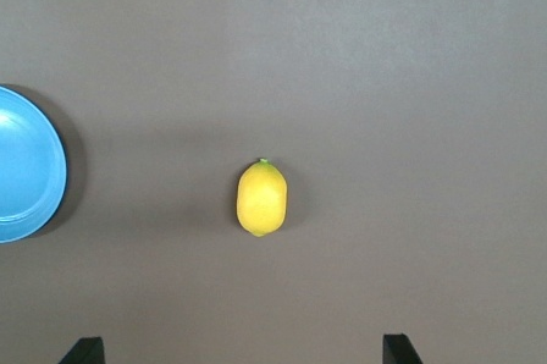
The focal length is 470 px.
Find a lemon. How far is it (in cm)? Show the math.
Pixel: (261, 205)
Edges: (261, 159), (261, 235)
Size in pixels = 235 - 159 = 76 px
Physical size ≈ 9.1 cm
Distance = focal length · physical size / size in pixels = 470 · 9.1 / 76 = 56.3 cm
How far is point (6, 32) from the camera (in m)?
0.568
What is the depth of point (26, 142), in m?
0.587
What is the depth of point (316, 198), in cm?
61.1
